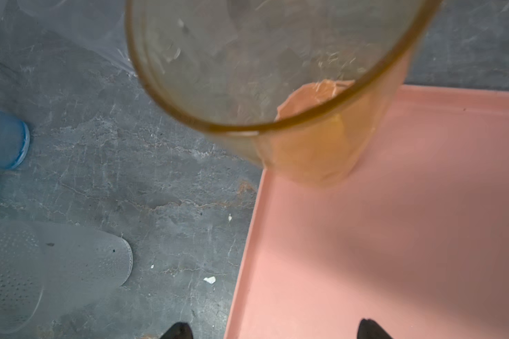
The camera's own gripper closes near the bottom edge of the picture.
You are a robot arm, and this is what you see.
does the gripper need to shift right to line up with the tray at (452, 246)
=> yep
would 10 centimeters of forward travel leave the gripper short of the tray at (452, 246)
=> nope
